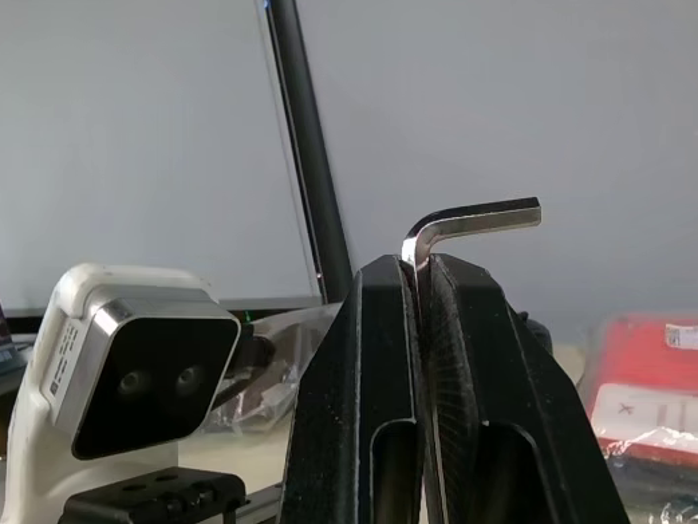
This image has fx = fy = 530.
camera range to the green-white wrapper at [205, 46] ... no green-white wrapper in view
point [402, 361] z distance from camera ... 2.6 in
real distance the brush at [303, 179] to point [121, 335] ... no brush in view
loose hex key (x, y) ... [473, 219]
